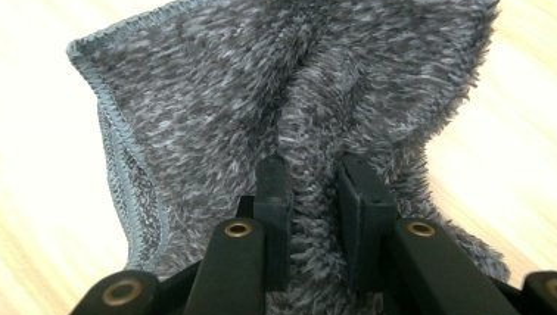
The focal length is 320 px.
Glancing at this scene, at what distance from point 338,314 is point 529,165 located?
11.4cm

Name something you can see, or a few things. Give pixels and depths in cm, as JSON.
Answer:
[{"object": "grey cloth", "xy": [280, 91], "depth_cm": 10.4}]

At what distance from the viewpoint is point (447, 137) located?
139 millimetres

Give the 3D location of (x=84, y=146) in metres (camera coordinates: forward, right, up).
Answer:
(0.142, -0.085, 0.005)

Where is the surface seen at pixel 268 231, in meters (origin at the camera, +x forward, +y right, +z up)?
(0.075, -0.002, -0.017)

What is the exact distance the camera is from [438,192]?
13.5cm

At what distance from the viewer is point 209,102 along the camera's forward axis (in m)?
0.100

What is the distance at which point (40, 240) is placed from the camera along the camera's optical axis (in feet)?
0.440

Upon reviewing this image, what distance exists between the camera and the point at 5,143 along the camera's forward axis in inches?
5.62

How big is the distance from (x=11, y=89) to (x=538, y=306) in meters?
0.200

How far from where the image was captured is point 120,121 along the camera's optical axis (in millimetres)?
103

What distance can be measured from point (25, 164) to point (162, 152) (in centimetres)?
8.5

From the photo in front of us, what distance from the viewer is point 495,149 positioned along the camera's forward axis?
0.138m

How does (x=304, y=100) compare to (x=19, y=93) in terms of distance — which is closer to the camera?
(x=304, y=100)

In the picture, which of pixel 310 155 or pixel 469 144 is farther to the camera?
pixel 469 144

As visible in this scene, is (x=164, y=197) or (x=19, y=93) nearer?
(x=164, y=197)

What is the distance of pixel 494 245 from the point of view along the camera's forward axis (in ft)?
0.427

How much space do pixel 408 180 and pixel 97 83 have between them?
10.8 centimetres
